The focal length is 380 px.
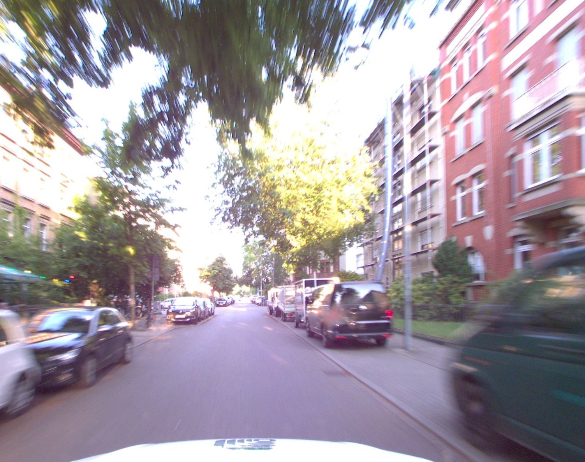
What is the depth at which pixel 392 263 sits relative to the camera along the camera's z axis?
3198 cm

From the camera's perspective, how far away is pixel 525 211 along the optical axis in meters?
16.6

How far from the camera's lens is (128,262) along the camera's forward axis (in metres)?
16.9

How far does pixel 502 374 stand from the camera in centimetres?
347

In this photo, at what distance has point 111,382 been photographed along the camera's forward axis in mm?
6344

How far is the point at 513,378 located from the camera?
334 cm

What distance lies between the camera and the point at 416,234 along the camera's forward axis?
27.9m

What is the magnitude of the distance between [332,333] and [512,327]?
7427 mm

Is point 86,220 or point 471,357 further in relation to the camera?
point 86,220

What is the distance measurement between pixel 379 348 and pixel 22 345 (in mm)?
9144

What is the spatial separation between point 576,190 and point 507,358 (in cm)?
1369

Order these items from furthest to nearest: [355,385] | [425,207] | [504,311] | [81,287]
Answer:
[425,207] → [81,287] → [355,385] → [504,311]

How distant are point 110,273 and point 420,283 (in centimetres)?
1699

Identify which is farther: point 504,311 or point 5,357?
point 5,357

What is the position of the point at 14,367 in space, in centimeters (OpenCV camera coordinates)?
(-363, 172, 427)

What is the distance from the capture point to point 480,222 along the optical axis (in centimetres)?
2094

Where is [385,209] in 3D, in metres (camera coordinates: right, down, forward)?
(5.94, -1.17, 26.98)

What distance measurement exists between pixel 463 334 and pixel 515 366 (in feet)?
2.68

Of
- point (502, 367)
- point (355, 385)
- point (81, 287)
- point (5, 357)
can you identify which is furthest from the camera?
point (81, 287)

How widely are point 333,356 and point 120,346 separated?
203 inches

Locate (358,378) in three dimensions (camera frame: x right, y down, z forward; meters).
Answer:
(1.21, 2.78, 7.06)

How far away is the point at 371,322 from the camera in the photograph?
1082cm

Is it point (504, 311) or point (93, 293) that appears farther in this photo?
point (93, 293)
